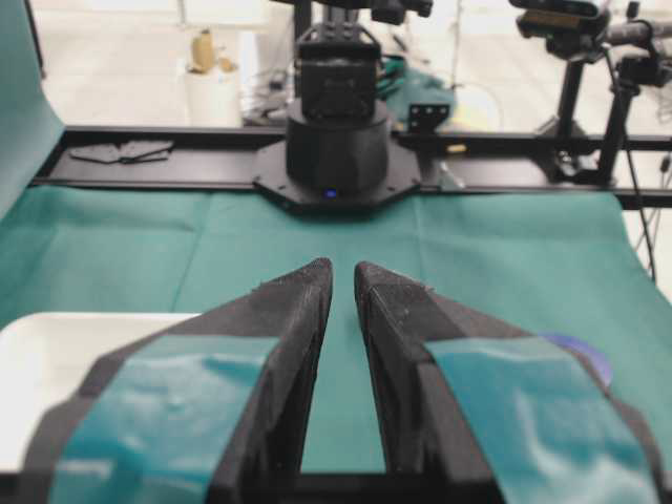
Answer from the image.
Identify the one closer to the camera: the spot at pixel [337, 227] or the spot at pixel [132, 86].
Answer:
spot at pixel [337, 227]
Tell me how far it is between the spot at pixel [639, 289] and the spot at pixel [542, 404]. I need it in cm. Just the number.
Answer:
65.2
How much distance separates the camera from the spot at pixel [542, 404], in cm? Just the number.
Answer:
7.8
